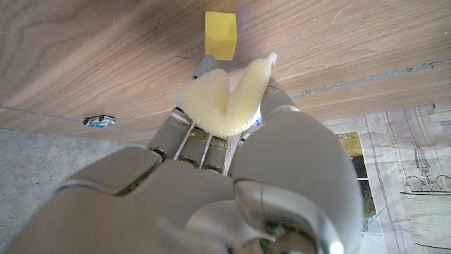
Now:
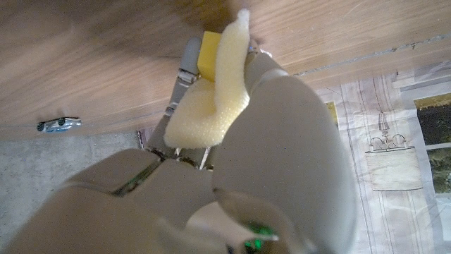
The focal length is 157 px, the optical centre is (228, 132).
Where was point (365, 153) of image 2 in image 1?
[400, 194]
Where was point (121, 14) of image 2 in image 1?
[145, 13]
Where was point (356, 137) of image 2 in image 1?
[387, 173]
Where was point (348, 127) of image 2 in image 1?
[376, 160]
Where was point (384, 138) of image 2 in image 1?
[424, 178]
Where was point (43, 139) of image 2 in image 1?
[87, 138]
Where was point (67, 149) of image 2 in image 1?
[102, 151]
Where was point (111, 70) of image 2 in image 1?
[139, 66]
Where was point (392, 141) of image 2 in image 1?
[436, 183]
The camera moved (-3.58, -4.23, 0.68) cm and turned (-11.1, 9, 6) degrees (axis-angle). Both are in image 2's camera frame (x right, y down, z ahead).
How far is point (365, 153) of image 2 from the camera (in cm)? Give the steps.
Match in image 1: (400, 194)
Lens distortion: small, but non-square pixels can throw off triangulation
Depth by eye ≈ 47.4 cm
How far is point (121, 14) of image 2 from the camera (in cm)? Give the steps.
Match in image 1: (145, 13)
Lens distortion: small, but non-square pixels can throw off triangulation
Depth by eye ≈ 9.4 cm
